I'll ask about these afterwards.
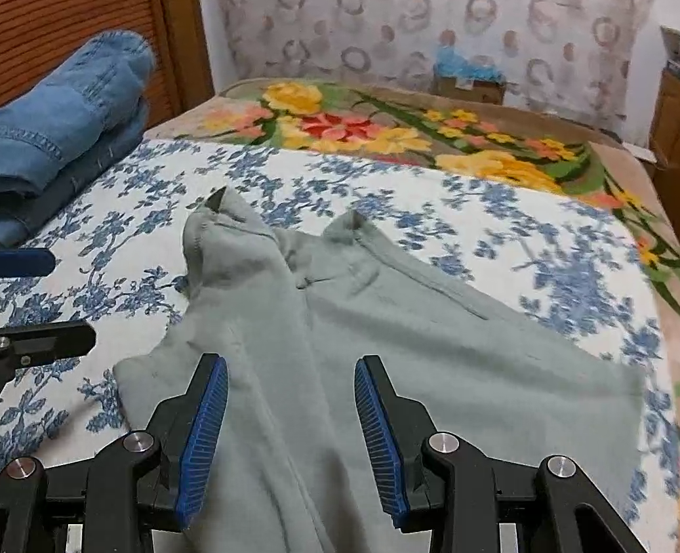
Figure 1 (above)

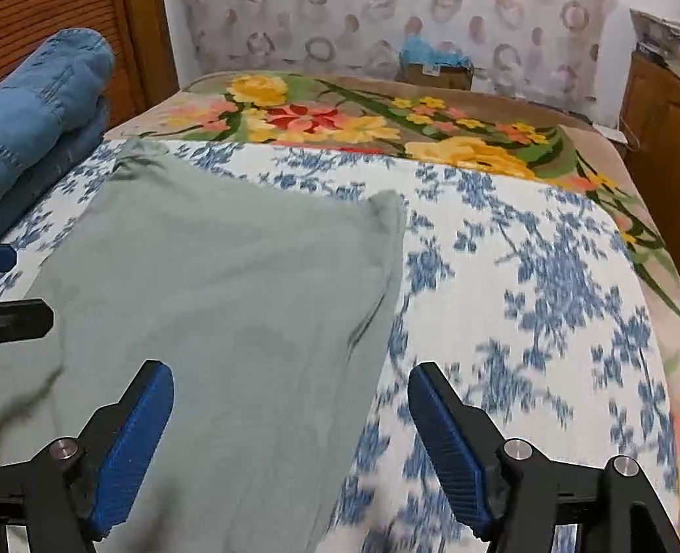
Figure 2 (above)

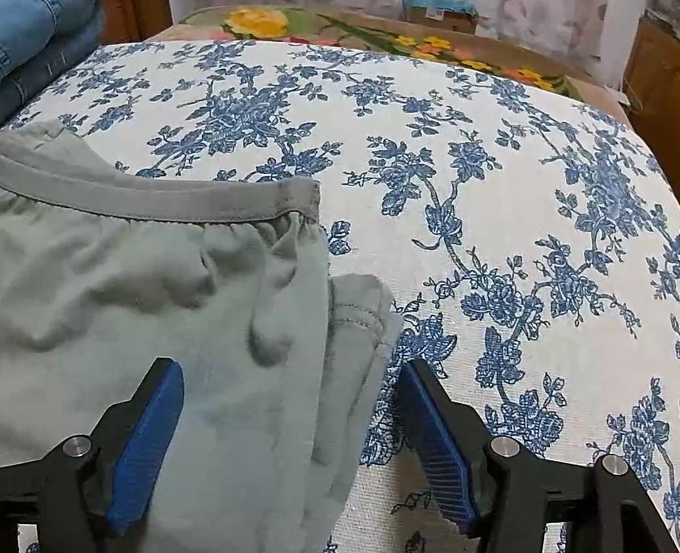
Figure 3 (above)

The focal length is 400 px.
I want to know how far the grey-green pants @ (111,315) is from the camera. 0.127 meters
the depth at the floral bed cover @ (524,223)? 0.182 meters
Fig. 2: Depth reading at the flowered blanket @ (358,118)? 0.978 meters
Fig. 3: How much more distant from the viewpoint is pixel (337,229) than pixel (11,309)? 0.059 meters
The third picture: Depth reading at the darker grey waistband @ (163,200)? 0.149 meters
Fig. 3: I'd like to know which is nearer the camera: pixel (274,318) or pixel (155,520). pixel (155,520)
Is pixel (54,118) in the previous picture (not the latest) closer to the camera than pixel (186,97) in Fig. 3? no
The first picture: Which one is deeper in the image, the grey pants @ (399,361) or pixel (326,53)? pixel (326,53)
